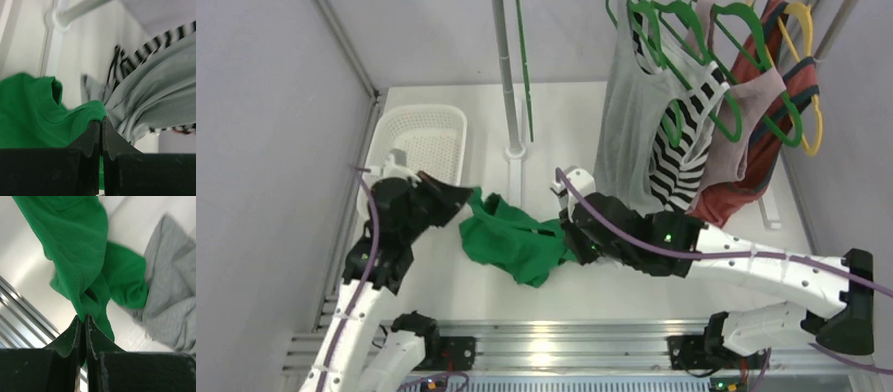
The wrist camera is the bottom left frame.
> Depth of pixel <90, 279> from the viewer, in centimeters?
18.8 centimeters
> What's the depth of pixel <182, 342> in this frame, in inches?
11.6 inches
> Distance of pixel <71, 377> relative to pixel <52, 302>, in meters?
0.324 meters
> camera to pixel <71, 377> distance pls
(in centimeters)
5.6 centimeters
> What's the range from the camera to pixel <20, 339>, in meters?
0.363 meters
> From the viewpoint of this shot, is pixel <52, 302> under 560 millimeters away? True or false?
true
